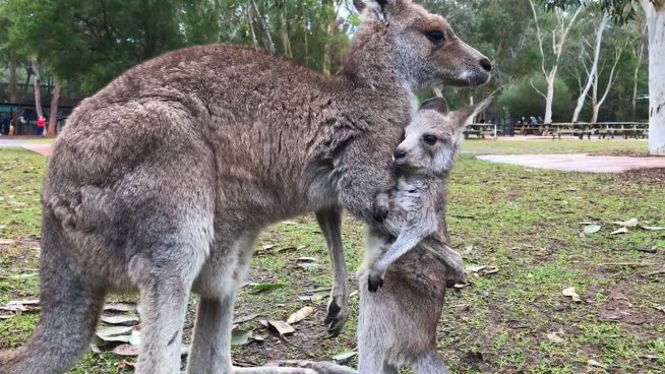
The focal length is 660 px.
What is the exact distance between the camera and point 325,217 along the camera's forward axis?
297 cm

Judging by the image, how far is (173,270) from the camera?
2.18 m

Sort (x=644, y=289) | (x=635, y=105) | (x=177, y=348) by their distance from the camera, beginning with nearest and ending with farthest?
(x=177, y=348), (x=644, y=289), (x=635, y=105)

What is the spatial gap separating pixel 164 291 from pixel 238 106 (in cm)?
76

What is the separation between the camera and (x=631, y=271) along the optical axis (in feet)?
12.8

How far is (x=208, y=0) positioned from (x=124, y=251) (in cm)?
1376

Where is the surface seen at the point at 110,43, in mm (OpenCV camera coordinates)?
(-5057, -3275, 15117)

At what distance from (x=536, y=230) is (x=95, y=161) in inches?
151

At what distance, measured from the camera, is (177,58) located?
262cm

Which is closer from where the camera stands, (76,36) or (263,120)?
(263,120)

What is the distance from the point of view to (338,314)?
285cm

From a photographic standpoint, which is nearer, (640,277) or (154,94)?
(154,94)

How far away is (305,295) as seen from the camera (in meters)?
3.65

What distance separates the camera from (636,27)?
39.2 m

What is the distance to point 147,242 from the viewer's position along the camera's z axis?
2.18 metres

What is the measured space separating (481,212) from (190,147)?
4148 millimetres

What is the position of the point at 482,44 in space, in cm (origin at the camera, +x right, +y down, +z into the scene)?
(676, -644, 2994)

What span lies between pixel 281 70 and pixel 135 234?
0.92m

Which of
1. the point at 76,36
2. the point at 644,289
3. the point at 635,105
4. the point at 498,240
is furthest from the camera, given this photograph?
the point at 635,105

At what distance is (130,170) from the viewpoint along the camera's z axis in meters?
2.24

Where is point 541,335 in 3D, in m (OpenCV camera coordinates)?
(0.93, 0.66, 2.94)

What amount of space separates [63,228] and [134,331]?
898 mm

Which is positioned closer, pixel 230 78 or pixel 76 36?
pixel 230 78
